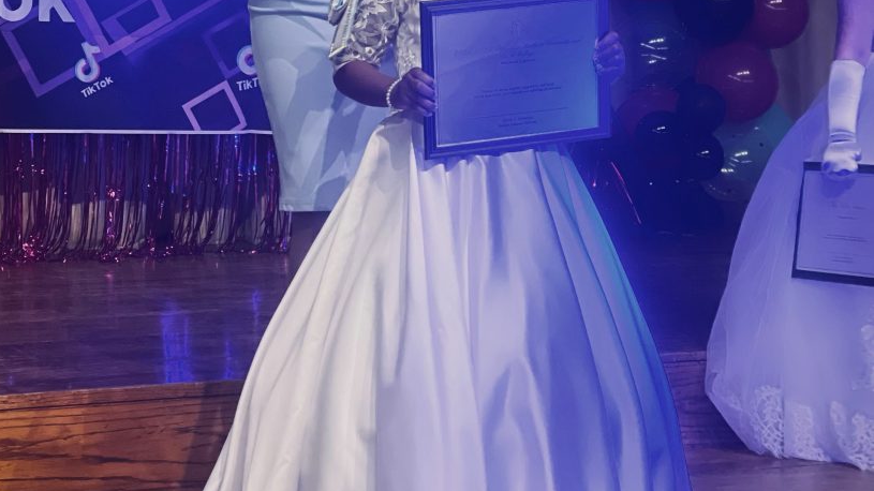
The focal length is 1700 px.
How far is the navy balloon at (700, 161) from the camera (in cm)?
636.3
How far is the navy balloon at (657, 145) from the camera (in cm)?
633.6
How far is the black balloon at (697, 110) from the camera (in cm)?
633.2
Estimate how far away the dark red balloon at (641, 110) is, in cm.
650.8
